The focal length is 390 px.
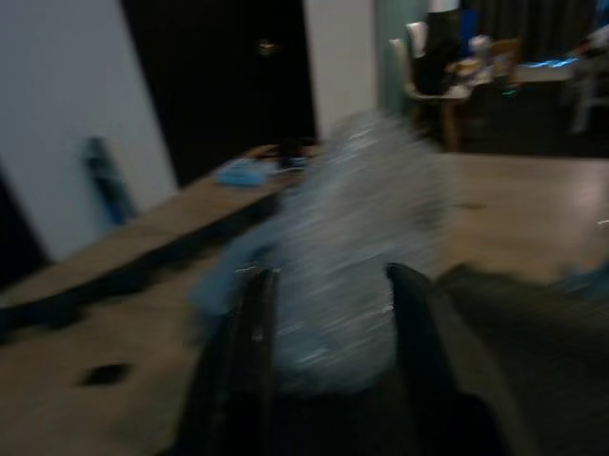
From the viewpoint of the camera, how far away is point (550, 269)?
0.280 metres

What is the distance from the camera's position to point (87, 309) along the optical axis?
13.21 inches

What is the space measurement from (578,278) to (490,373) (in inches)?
9.13

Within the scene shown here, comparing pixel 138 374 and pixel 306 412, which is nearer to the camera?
pixel 306 412

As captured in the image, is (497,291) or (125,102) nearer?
(497,291)

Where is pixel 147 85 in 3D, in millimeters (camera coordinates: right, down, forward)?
(-365, -324, 898)

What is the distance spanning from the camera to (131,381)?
25.0 cm

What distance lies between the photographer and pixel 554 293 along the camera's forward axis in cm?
23.5

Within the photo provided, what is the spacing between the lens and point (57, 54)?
2.511 ft

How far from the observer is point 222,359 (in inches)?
2.89

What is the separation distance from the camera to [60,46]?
76.9 centimetres

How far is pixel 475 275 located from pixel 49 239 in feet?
2.557

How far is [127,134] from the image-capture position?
858 millimetres

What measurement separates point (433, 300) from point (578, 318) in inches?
7.36

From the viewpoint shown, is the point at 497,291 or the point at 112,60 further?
the point at 112,60

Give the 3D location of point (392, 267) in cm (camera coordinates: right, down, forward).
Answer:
(2.4, 1.2, 10.9)

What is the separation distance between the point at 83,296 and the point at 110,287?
2.3 centimetres
